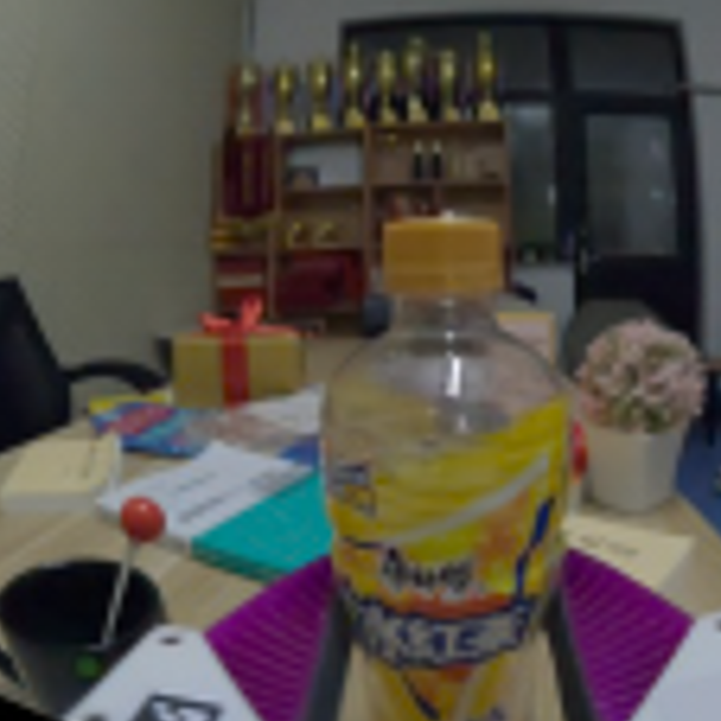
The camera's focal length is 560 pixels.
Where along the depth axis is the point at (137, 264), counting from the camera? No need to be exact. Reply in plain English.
Relative to the camera, the point at (137, 264) sits at a depth of 272 cm.
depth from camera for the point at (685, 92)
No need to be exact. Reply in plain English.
The camera is separated from the point at (685, 92) by 293 cm.
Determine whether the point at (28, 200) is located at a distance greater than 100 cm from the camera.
Yes.
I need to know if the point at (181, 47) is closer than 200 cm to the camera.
No.
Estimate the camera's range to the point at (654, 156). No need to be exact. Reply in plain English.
The z-distance from the camera to the point at (654, 156) is 310 cm.
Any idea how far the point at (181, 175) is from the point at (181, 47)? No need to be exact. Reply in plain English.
The 3D distance between the point at (181, 175) and the point at (181, 47) comes to 77 cm.
